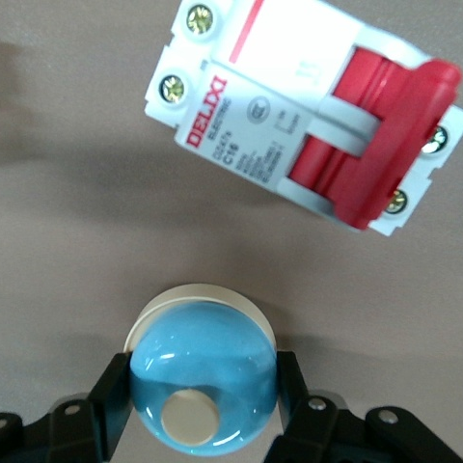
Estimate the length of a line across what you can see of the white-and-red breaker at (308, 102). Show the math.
Physical size ≈ 7.5 cm
Opposite edges: (172, 36), (441, 166)
Size in pixels = √((441 - 172)² + (166 - 36)²) = 299 px
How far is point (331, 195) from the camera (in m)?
0.074
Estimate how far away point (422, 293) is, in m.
0.146
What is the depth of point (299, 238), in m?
0.146
